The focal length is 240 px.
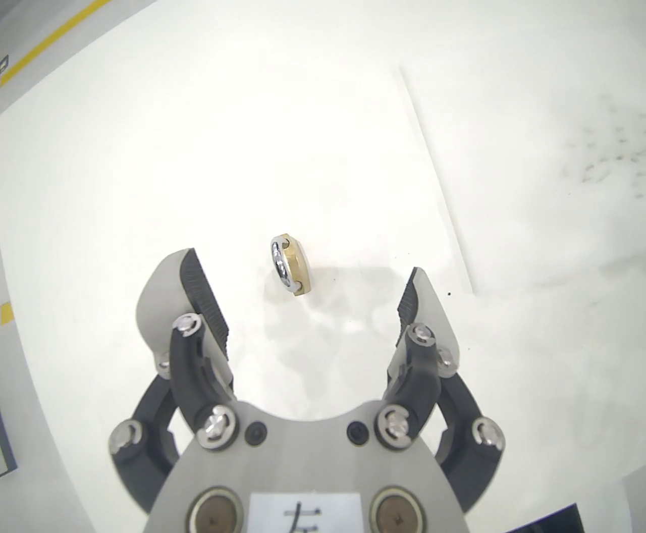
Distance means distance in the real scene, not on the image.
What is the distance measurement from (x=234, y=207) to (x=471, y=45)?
0.237 metres

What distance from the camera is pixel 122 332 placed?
0.217 meters

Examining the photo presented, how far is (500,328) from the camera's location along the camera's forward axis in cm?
18.0

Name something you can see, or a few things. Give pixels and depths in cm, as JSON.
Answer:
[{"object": "white tabletop", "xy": [151, 151], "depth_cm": 21.6}]

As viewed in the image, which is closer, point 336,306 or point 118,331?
point 336,306

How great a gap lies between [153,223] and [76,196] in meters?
0.095

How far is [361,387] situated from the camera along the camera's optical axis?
192 mm

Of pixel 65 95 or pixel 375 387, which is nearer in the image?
pixel 375 387

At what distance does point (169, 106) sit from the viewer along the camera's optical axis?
21.4cm

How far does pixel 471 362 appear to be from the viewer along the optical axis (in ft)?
0.598

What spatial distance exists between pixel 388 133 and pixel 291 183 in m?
0.087

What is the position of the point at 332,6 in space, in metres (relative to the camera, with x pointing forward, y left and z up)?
(0.197, -0.016, 0.229)

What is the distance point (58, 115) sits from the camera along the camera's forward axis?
23.0 centimetres

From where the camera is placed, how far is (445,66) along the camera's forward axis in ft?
0.606

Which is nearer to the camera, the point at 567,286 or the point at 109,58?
the point at 567,286

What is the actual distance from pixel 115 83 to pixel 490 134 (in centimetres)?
34.9

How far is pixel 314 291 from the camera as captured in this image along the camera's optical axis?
0.197 metres

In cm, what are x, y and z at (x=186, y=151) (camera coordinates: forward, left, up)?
(21.1, 11.4, 10.4)
